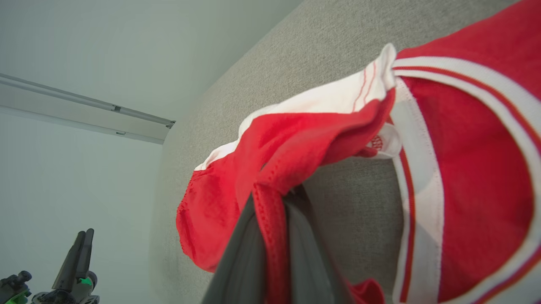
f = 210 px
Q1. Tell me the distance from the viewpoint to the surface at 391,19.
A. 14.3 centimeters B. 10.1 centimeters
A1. A.

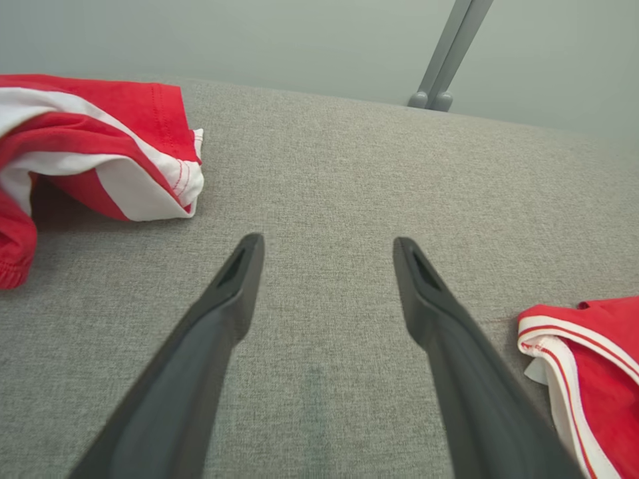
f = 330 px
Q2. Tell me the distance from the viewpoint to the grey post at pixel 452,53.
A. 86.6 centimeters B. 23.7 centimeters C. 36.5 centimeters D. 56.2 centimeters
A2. D.

